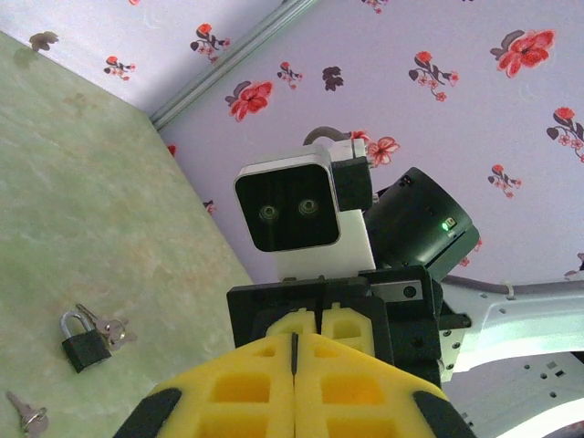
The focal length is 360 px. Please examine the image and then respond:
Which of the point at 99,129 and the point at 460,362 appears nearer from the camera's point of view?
the point at 460,362

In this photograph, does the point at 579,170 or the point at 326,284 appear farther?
the point at 579,170

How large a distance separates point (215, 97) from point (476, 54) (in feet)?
1.887

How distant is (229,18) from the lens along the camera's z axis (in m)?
0.746

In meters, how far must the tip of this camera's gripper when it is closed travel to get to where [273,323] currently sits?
0.056

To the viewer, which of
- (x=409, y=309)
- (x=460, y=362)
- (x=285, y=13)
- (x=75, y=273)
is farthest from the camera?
(x=285, y=13)

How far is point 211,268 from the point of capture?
61.4 centimetres

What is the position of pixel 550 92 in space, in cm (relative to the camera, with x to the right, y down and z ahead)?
(50.8, -24.8, 69.7)

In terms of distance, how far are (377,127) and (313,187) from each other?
2.178ft

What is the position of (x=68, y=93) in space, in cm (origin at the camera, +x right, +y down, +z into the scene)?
(-35.6, -20.0, 56.7)

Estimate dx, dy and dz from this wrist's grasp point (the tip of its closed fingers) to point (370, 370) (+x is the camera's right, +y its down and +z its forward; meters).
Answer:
(0.014, 0.000, -0.025)

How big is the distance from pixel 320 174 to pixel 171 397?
10.5 centimetres

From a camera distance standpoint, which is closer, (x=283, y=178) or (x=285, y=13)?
(x=283, y=178)

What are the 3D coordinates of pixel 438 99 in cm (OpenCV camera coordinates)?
(30.5, -24.9, 74.3)

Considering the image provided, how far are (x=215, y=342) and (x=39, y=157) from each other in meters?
0.310

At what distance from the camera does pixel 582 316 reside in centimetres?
28.7

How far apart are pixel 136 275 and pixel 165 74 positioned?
0.520 meters

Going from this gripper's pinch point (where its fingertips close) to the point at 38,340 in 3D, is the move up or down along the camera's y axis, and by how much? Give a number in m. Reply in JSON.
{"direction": "down", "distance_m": 0.064}

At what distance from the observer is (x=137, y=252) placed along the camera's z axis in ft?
1.497

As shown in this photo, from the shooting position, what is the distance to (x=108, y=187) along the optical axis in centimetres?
49.4

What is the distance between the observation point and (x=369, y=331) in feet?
0.434

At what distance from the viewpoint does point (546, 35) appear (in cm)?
70.6

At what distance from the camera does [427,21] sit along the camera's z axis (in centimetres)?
75.7

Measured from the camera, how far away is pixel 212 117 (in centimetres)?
84.8

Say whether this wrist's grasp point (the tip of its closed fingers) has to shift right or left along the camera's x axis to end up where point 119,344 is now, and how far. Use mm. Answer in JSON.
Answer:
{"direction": "left", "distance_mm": 164}

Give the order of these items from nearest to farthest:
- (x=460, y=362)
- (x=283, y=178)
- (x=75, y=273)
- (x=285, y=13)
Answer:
(x=283, y=178) < (x=460, y=362) < (x=75, y=273) < (x=285, y=13)

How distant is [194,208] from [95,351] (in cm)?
44.8
